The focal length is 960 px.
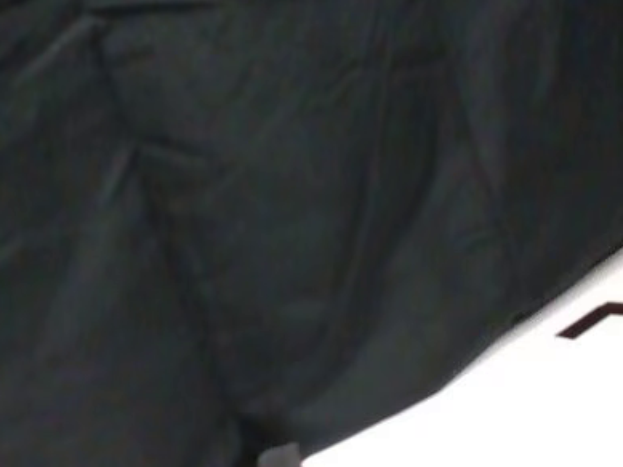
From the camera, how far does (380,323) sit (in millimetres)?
520

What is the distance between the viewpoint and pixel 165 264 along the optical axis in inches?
18.49

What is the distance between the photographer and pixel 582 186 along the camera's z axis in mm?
601

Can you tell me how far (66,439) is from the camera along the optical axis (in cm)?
43.6

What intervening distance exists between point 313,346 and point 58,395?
0.139 m

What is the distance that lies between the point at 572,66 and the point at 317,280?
209mm

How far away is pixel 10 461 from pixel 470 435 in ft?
0.722

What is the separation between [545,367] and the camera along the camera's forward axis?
1.719ft

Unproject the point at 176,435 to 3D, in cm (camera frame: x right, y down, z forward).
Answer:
(-6.8, 10.3, 48.3)

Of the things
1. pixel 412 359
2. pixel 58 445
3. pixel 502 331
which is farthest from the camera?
pixel 502 331

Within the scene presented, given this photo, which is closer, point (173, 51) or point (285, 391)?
point (173, 51)

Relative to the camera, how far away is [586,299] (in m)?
0.589

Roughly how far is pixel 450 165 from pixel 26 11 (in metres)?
0.240

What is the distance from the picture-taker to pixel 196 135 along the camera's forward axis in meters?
0.461

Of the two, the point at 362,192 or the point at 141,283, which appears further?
the point at 362,192

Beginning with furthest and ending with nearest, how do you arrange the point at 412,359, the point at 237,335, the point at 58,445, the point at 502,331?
the point at 502,331 → the point at 412,359 → the point at 237,335 → the point at 58,445

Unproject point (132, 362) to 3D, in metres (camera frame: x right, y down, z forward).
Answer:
(-0.086, 0.062, 0.458)

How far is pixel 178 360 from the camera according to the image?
0.479 m

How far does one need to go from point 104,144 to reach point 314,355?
6.26 inches

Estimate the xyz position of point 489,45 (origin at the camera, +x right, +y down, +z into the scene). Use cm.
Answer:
(9.7, -10.3, 53.9)

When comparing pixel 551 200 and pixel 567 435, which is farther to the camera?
pixel 551 200

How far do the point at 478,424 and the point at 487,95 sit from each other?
0.595ft

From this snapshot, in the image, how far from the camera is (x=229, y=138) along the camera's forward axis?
1.531ft
